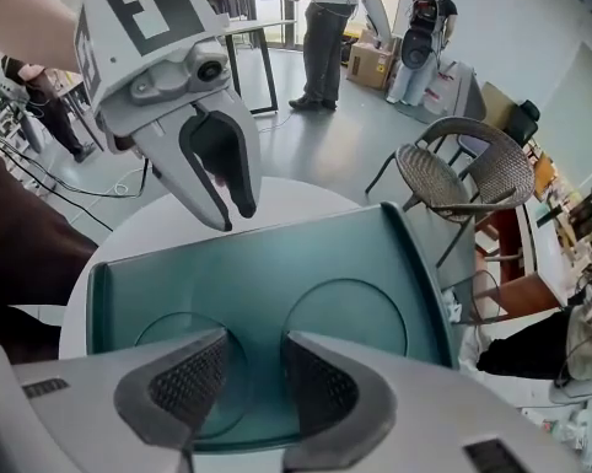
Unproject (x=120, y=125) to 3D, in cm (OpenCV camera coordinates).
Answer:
(-10.5, -7.3, 7.4)

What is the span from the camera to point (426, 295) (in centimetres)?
13.1

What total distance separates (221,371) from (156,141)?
0.521 feet

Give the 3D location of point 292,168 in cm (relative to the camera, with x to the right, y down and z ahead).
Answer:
(-1.2, -45.2, 121.6)

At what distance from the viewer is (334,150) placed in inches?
53.63

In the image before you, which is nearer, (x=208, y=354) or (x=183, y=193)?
(x=208, y=354)

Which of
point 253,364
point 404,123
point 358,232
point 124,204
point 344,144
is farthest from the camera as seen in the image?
point 404,123

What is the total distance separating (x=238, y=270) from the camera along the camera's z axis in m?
0.13

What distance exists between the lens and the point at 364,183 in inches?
48.04

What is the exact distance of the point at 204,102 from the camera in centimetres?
11.6

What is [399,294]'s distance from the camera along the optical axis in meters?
0.14

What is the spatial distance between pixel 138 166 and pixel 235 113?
5.513ft

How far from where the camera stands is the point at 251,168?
155 mm

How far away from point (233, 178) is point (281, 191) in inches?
3.43

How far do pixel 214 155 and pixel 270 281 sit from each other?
0.450 ft

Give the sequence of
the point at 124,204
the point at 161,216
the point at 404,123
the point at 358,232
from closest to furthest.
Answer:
the point at 358,232, the point at 161,216, the point at 124,204, the point at 404,123

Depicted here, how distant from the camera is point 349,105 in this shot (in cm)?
181.1

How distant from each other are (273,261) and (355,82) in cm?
317.6

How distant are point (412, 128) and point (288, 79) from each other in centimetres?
161.7

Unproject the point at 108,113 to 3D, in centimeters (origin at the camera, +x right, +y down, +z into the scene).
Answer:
(-11.1, -8.0, 6.6)

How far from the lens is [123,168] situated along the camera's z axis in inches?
44.34

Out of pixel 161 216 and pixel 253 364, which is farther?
pixel 161 216

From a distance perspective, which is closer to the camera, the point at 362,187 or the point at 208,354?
the point at 208,354
